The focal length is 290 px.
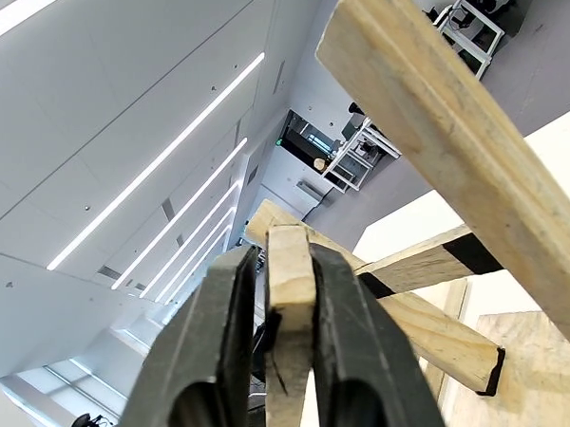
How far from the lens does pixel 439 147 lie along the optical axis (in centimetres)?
9.5

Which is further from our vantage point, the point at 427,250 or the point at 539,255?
the point at 427,250

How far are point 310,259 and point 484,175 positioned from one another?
2.46 inches

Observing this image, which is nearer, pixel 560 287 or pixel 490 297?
pixel 560 287

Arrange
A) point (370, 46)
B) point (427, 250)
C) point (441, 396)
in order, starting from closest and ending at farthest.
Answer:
point (370, 46), point (427, 250), point (441, 396)

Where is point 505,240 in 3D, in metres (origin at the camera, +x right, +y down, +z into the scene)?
(0.078, 0.010, 0.103)

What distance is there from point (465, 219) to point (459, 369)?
15.0 cm

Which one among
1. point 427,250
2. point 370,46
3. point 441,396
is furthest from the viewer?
point 441,396

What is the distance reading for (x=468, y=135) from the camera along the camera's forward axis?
0.300 ft

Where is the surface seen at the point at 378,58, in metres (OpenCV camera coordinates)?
(0.027, -0.045, 0.088)

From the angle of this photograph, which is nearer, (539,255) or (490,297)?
(539,255)

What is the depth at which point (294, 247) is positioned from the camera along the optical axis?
0.283ft

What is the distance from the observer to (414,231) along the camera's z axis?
1.721 ft

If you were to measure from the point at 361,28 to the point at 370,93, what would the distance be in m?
0.018

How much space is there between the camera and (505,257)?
0.108 m

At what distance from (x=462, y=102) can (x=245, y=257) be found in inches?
3.20

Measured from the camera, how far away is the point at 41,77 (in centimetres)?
185.8

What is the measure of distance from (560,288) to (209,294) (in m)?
0.122

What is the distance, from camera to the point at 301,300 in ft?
0.226

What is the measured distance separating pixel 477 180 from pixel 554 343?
16.5 centimetres

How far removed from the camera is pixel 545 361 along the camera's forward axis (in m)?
0.175

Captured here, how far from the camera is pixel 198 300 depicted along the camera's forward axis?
0.063 metres

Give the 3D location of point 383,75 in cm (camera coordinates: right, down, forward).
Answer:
(2.9, -4.1, 9.0)
